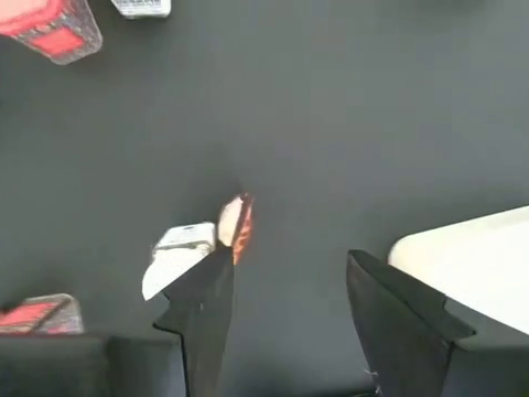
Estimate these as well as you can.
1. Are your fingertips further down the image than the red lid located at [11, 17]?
yes
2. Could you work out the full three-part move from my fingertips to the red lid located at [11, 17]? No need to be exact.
left: 163mm / up: 84mm / forward: 148mm
